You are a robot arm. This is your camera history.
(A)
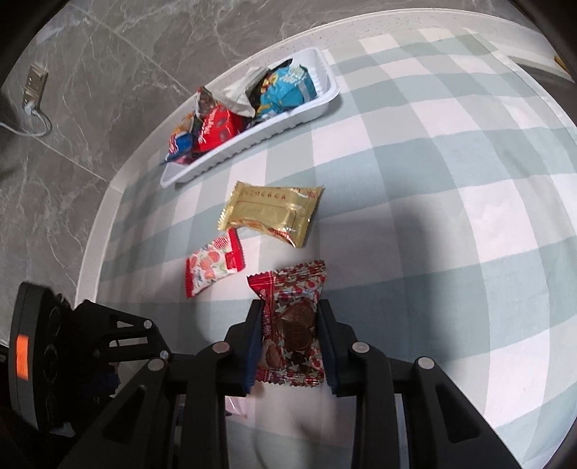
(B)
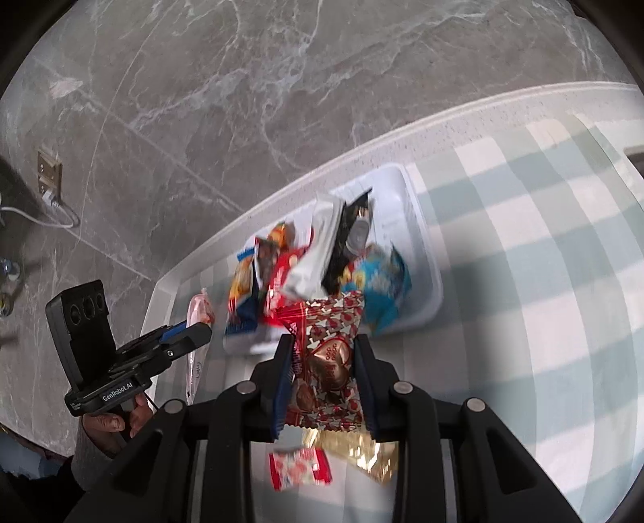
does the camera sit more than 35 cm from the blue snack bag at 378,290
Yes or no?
No

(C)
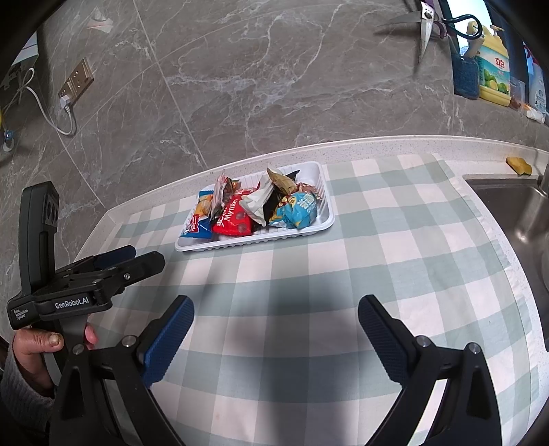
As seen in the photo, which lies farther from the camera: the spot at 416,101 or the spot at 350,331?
spot at 416,101

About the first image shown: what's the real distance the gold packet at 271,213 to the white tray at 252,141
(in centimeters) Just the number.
11.6

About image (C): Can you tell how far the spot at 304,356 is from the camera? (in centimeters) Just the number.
19.8

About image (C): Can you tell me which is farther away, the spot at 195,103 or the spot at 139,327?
spot at 195,103

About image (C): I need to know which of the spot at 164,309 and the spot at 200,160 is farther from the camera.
spot at 200,160

